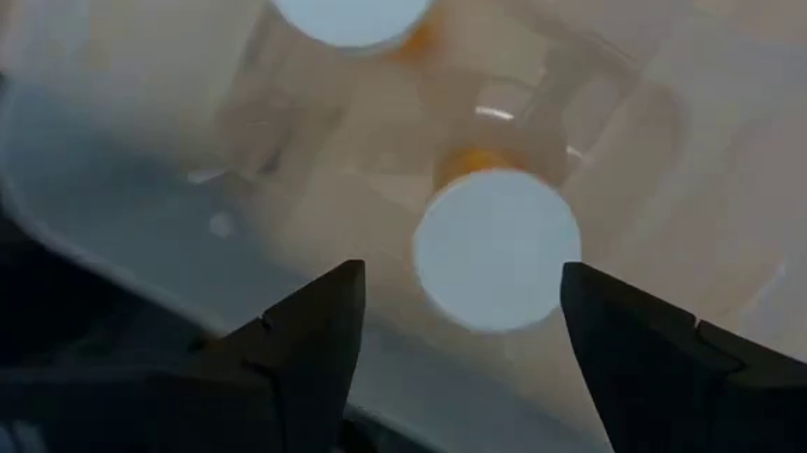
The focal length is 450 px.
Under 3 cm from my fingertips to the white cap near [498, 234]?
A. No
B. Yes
B. Yes
